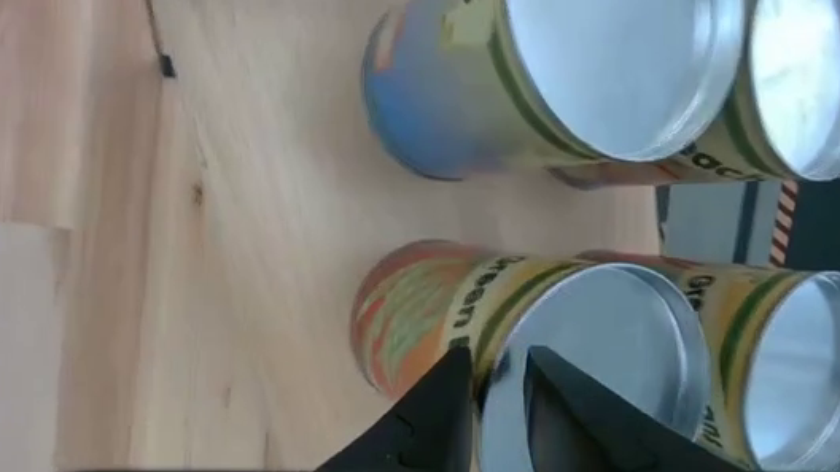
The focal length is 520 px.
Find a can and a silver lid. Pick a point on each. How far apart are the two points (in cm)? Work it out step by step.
Can: pixel (484, 105), depth ≈ 12.0 cm
Silver lid: pixel (629, 56), depth ≈ 11.4 cm
Difference across the image ≈ 3.3 cm
Depth difference = 12.0 − 11.4 = 0.6 cm
Distance = √(difference across the image² + depth difference²) = √(3.3² + 0.6²) = 3.4 cm
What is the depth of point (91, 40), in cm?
25.8
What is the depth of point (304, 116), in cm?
17.1
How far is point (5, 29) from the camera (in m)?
0.244
